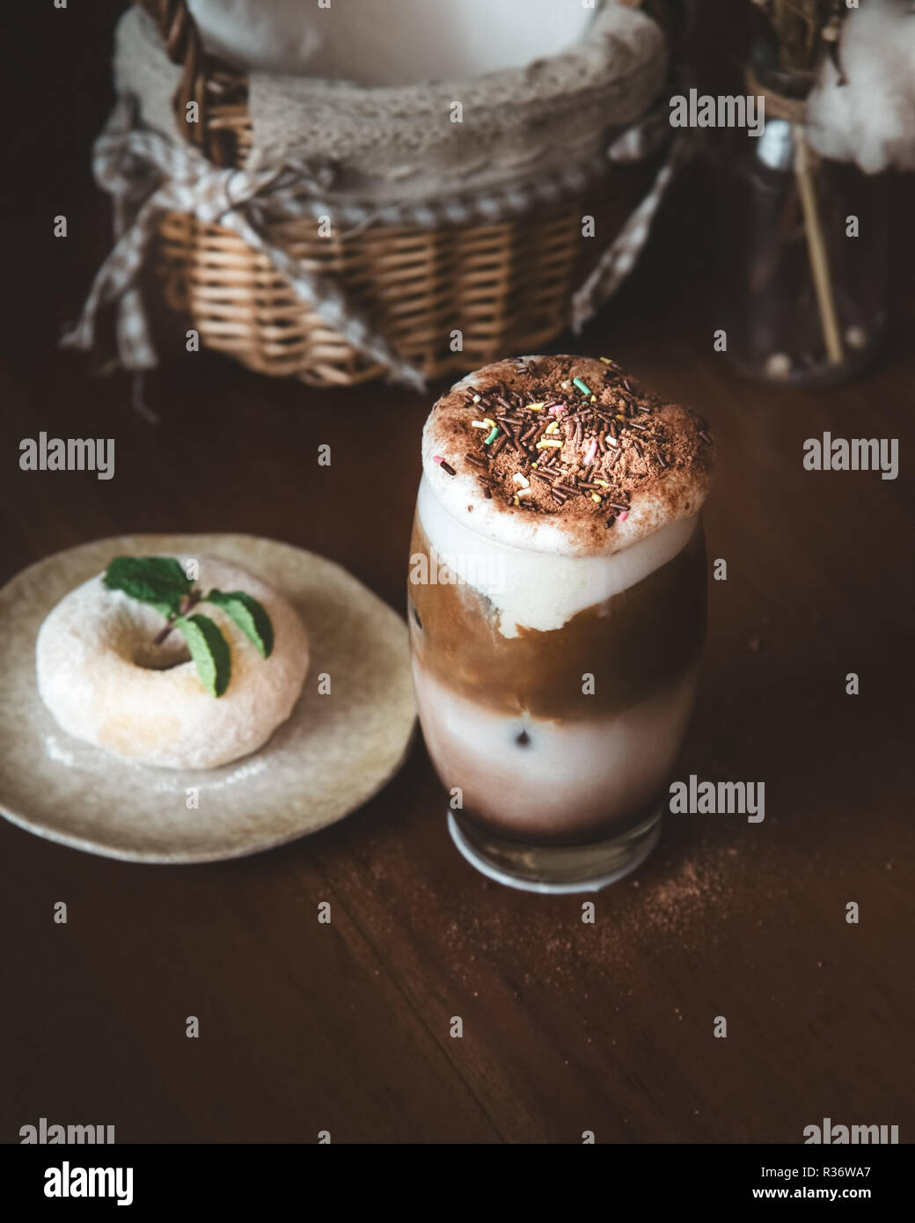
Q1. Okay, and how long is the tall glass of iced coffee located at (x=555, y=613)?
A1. approximately 140 mm

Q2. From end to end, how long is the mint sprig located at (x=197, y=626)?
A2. approximately 54 mm

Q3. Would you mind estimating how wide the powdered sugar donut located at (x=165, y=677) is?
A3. approximately 78 mm

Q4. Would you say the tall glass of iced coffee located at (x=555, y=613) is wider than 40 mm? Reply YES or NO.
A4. YES

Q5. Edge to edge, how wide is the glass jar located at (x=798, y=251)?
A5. approximately 61 mm

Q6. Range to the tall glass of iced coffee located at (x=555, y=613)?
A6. approximately 552 mm

